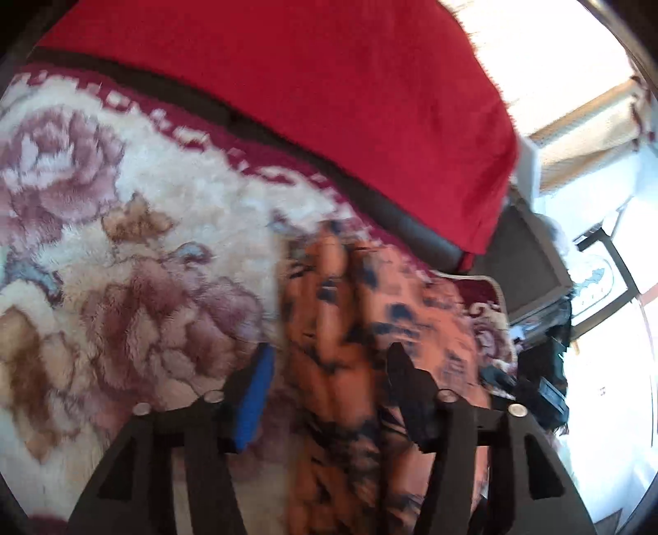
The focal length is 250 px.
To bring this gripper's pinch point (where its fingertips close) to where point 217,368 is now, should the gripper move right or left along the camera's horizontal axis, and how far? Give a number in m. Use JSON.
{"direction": "left", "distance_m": 0.063}

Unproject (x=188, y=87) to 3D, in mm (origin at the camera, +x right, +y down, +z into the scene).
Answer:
(-179, -250, 214)

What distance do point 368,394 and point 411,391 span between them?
0.044 m

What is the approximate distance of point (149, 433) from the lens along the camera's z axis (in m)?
0.053

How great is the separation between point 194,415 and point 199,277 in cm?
10.1

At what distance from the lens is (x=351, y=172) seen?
39.2 cm

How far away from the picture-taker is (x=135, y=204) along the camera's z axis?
13.4 centimetres

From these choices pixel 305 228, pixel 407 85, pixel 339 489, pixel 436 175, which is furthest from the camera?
pixel 436 175

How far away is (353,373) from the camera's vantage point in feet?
0.423

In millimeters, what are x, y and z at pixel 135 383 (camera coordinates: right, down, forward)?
(-99, 53, 94)

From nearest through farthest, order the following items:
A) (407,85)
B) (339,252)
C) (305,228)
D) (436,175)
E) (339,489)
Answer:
(339,489) < (339,252) < (305,228) < (407,85) < (436,175)

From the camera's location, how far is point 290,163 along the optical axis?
28.0 cm

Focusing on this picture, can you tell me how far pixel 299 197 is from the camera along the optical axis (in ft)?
0.802

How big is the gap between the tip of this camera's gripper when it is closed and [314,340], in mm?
14

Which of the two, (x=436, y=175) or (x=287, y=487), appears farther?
(x=436, y=175)

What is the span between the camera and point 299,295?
0.166 metres

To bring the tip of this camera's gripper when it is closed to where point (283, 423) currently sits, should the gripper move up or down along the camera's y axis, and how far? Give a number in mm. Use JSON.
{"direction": "down", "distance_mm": 53}

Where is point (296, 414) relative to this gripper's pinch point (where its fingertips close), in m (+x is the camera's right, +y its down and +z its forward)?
(-0.019, 0.050, 0.012)

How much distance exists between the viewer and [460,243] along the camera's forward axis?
612 mm

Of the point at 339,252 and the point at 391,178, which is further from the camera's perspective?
the point at 391,178

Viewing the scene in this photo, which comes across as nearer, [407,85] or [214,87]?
[214,87]

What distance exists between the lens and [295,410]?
14.4 cm

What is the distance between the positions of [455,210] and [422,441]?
0.595m

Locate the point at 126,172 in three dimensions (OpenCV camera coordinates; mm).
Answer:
(-152, -82, 132)

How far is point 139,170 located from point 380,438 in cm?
24.4

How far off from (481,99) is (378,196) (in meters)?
0.393

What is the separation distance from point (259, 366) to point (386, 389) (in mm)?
69
